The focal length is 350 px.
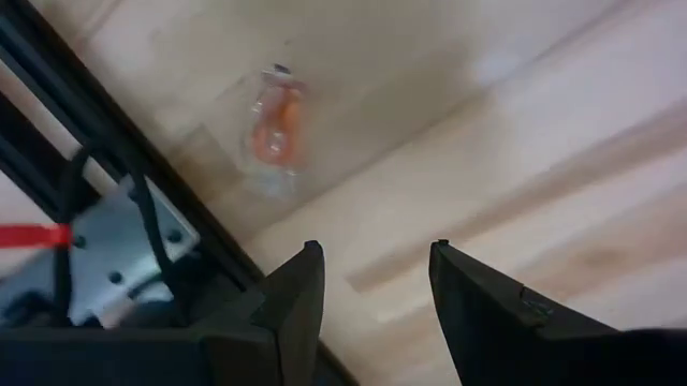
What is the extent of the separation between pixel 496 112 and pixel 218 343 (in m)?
0.18

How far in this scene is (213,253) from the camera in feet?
0.67

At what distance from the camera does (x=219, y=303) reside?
18.6 cm

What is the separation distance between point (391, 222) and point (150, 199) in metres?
0.13

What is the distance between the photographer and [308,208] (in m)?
0.21

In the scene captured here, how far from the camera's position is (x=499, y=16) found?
162 mm

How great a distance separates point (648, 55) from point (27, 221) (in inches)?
14.54

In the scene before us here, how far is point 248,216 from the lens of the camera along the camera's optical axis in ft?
0.70

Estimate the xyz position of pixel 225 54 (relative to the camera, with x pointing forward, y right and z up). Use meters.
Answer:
(0.180, -0.063, 0.074)

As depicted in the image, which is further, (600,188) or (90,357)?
(600,188)

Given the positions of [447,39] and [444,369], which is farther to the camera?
[444,369]

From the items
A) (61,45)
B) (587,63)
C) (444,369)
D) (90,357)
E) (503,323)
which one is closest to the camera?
(90,357)

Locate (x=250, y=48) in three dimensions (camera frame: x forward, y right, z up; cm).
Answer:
(17.8, -4.9, 7.6)

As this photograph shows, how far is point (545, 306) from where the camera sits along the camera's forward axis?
0.07 metres

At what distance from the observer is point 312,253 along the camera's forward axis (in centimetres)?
9.8

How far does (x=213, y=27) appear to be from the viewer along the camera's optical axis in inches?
6.93
